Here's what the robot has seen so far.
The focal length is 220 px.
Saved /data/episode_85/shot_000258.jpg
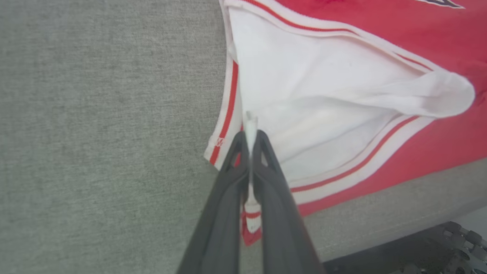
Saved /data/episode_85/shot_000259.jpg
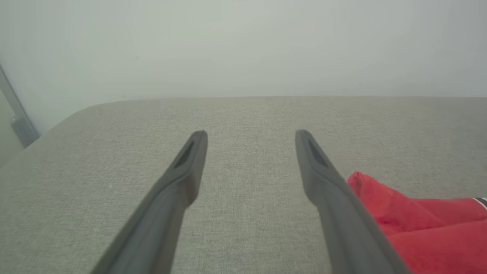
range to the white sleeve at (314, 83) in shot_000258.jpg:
14 cm.
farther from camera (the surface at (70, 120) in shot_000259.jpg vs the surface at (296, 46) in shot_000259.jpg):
The surface at (296, 46) in shot_000259.jpg.
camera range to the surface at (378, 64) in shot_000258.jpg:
15 cm.
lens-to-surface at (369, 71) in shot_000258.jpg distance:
15 cm.
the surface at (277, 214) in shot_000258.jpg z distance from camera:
7 cm.
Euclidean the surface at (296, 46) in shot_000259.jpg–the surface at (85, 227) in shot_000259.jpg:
55 cm.
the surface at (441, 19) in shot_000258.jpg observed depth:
17 cm.
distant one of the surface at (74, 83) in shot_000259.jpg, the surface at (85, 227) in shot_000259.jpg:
The surface at (74, 83) in shot_000259.jpg.
